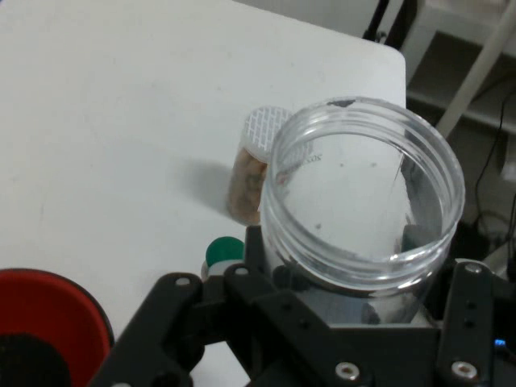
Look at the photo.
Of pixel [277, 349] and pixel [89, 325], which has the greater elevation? pixel [277, 349]
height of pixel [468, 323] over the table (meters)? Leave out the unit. 0.332
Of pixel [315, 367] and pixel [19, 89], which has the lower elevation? pixel [19, 89]
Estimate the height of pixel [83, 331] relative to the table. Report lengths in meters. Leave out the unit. 0.039
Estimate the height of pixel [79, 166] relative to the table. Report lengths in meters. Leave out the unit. 0.000
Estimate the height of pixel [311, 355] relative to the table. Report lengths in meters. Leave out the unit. 0.337
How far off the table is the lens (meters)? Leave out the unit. 0.429
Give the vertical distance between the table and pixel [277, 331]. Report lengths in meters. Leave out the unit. 0.329
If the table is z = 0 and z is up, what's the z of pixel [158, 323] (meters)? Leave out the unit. 0.314
